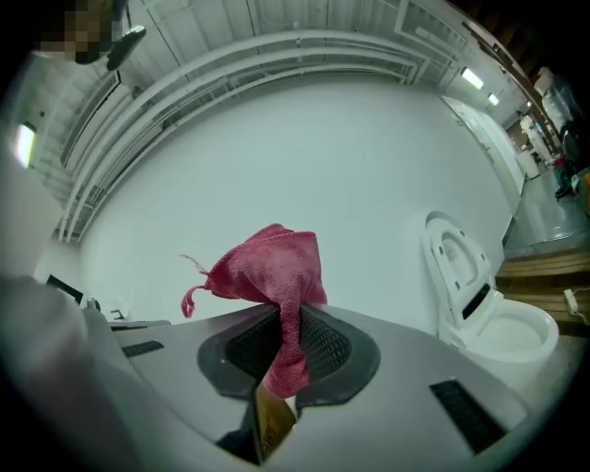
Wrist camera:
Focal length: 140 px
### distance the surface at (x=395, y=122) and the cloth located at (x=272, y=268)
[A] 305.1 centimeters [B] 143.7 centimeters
B

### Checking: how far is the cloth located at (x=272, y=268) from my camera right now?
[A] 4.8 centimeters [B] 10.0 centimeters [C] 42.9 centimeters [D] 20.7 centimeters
B

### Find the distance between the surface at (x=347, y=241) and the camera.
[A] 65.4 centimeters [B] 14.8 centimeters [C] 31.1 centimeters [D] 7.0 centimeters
A

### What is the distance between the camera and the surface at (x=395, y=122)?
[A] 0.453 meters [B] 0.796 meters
B

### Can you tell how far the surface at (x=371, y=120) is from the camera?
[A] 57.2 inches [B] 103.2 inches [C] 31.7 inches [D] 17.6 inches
C

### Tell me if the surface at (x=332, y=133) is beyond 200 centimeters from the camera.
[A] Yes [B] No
B

